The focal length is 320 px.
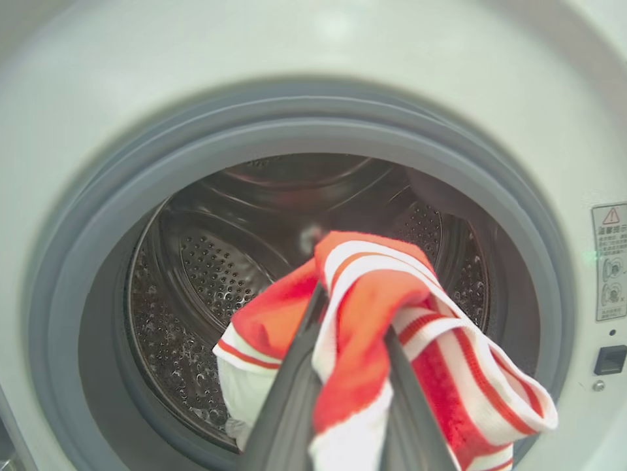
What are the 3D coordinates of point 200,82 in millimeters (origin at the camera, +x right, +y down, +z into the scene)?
(-48, -65, 143)

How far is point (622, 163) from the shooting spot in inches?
5.84

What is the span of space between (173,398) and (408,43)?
0.31 meters

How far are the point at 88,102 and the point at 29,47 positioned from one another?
0.095 ft

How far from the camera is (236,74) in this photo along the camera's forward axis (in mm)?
142

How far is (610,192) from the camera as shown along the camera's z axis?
0.15 m

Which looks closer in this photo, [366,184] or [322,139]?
[322,139]

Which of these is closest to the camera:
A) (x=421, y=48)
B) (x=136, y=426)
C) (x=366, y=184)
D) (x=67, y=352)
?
(x=421, y=48)

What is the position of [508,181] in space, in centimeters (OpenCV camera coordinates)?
(9.7, -2.7, 14.9)

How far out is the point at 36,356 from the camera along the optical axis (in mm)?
174

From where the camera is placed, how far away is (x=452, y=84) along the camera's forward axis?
0.14 m

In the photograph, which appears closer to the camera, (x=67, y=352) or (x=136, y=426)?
(x=67, y=352)

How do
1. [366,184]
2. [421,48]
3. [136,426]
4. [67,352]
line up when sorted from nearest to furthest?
[421,48] → [67,352] → [136,426] → [366,184]

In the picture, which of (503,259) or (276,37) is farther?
(503,259)

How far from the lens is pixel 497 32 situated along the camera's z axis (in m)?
0.14

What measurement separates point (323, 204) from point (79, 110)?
352mm

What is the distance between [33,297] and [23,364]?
0.140ft

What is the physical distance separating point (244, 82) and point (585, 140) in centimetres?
16.8

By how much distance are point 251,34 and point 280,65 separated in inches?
0.66

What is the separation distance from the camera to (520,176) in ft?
0.50

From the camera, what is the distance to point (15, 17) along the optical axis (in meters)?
0.13

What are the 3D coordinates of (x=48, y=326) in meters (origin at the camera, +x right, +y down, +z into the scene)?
(-0.134, 0.047, 0.171)

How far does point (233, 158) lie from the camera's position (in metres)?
0.15
